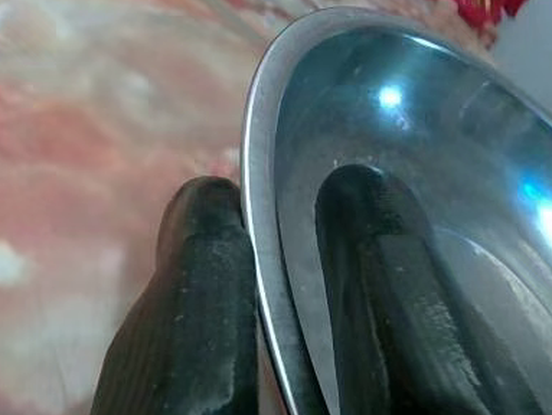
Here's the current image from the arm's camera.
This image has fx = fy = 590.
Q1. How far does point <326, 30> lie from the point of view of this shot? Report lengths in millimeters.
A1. Close to 140 millimeters.

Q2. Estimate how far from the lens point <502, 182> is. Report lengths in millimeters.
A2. Roughly 206 millimeters.

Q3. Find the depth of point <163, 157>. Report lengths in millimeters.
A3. The camera is 263 millimeters from point <163, 157>.

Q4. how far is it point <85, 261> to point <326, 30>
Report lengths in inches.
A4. Best guess: 4.6 inches.

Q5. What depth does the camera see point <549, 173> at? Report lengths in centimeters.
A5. 20.9 centimeters or so.

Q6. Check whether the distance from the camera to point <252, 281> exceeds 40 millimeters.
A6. Yes.

